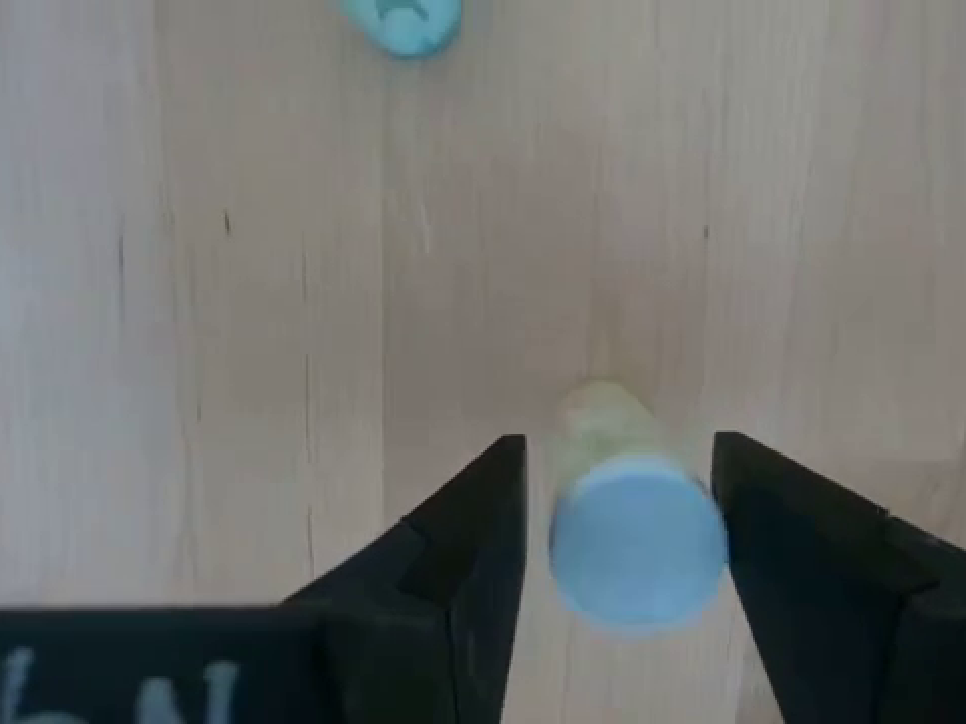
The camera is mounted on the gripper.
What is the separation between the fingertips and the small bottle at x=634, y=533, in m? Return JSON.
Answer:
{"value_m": 0.021}
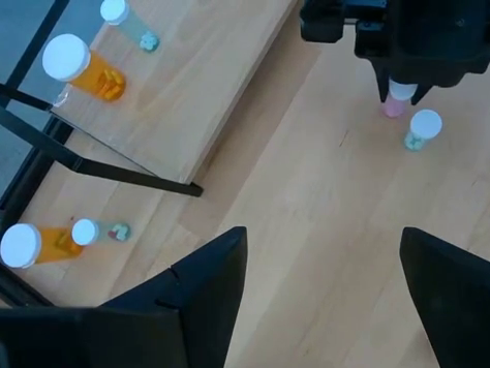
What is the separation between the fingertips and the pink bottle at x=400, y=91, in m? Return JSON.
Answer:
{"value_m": 0.238}
